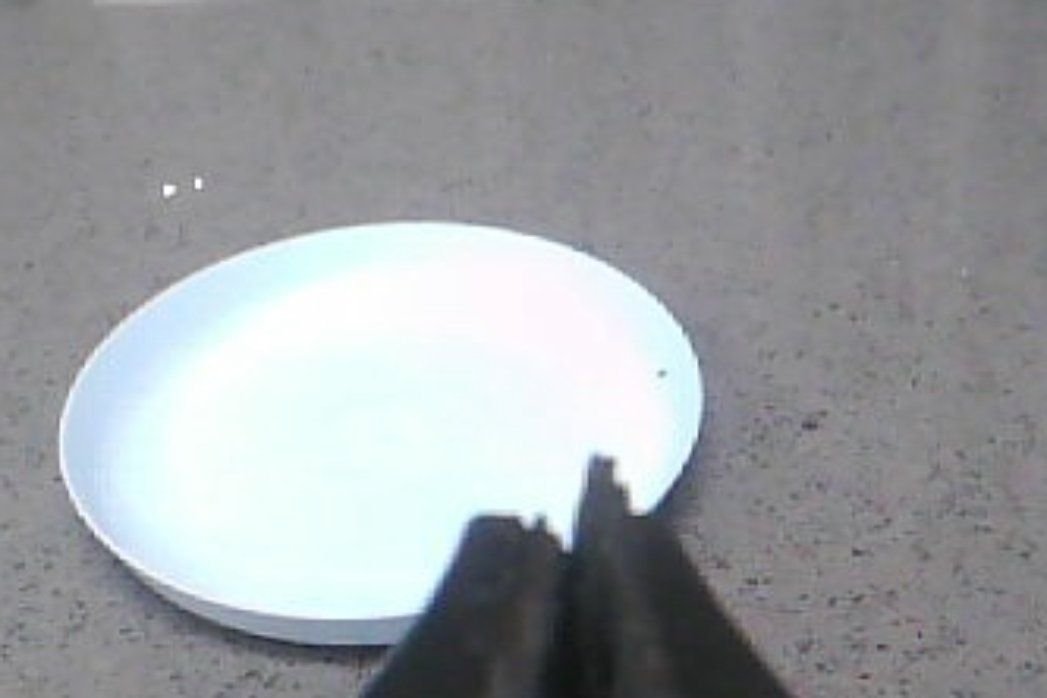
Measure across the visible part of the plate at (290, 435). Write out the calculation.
Physical span ≈ 18.3 cm
Edges: (114, 551), (632, 280)
Span in the image = √((632 − 114)² + (551 − 280)²) = 585 px
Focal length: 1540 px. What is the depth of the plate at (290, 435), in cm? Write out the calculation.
Distance = focal length × physical span ÷ span in the image = 1540 × 18.3 ÷ 585 = 48.2 cm
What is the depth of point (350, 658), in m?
0.40
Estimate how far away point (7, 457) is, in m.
0.47
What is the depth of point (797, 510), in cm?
43.9
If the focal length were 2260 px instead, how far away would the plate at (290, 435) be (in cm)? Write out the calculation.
Distance = focal length × physical span ÷ span in the image = 2260 × 18.3 ÷ 585 = 70.7 cm
